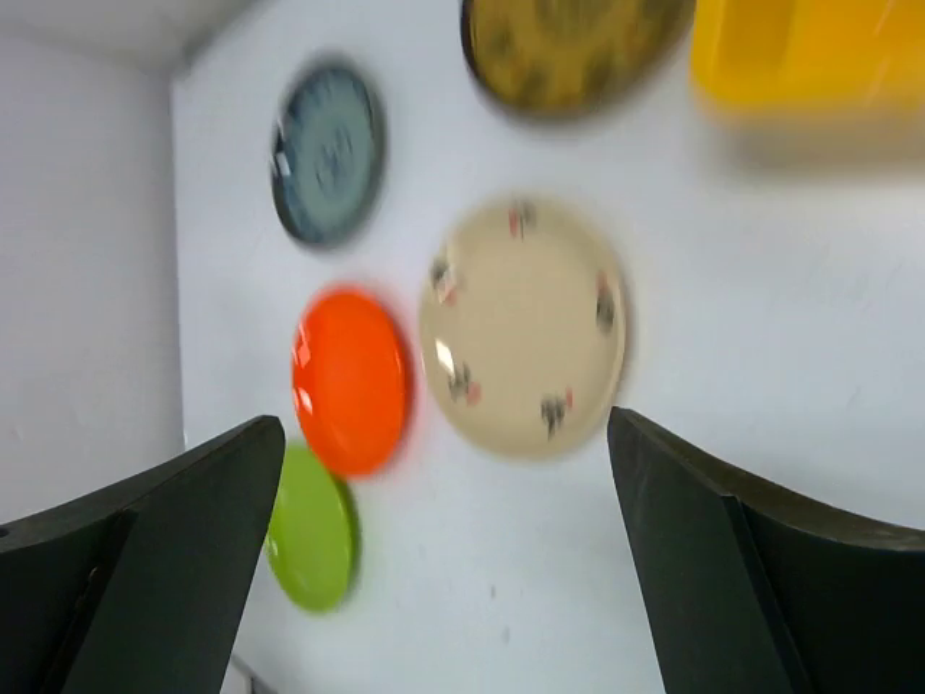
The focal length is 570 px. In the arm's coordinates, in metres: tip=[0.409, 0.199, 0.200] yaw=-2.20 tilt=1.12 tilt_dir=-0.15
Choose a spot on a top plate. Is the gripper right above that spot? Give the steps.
Top plate: at (551, 58)
Where the gripper would land: (703, 400)
Error right in the image: about -0.072 m
Error up in the image: about 0.192 m
Image right, in the arm's axes = (cos(yaw), sin(yaw)) = (cos(-2.20), sin(-2.20)) = (-0.589, -0.808)
Image up, in the arm's axes = (-sin(yaw), cos(yaw)) = (0.808, -0.589)
Move = error right * image right + error up * image up = -0.072 * (-0.589, -0.808) + 0.192 * (0.808, -0.589) = (0.198, -0.055) m
New position = tip + move = (0.409, 0.199) + (0.198, -0.055) = (0.607, 0.144) m
Length of the move = sqrt(0.198^2 + (-0.055)^2) = 0.205 m
Lined up (within 0.02 m)? 0.205 >= 0.02, so no
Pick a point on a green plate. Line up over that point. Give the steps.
Green plate: at (312, 521)
Where the gripper would land: (703, 400)
Error right in the image: about -0.347 m
Error up in the image: about -0.110 m
Image right, in the arm's axes = (cos(yaw), sin(yaw)) = (cos(-2.20), sin(-2.20)) = (-0.589, -0.808)
Image up, in the arm's axes = (-sin(yaw), cos(yaw)) = (0.808, -0.589)
Move = error right * image right + error up * image up = -0.347 * (-0.589, -0.808) + (-0.110) * (0.808, -0.589) = (0.116, 0.345) m
New position = tip + move = (0.409, 0.199) + (0.116, 0.345) = (0.525, 0.544) m
Length of the move = sqrt(0.116^2 + 0.345^2) = 0.364 m
Lined up before the move (within 0.02 m)? 0.364 >= 0.02, so no
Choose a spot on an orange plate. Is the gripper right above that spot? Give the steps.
Orange plate: at (351, 389)
Where the gripper would land: (703, 400)
Error right in the image: about -0.277 m
Error up in the image: about 0.006 m
Image right, in the arm's axes = (cos(yaw), sin(yaw)) = (cos(-2.20), sin(-2.20)) = (-0.589, -0.808)
Image up, in the arm's axes = (-sin(yaw), cos(yaw)) = (0.808, -0.589)
Move = error right * image right + error up * image up = -0.277 * (-0.589, -0.808) + 0.006 * (0.808, -0.589) = (0.168, 0.220) m
New position = tip + move = (0.409, 0.199) + (0.168, 0.220) = (0.577, 0.419) m
Length of the move = sqrt(0.168^2 + 0.220^2) = 0.277 m
Lined up (within 0.02 m)? 0.277 >= 0.02, so no
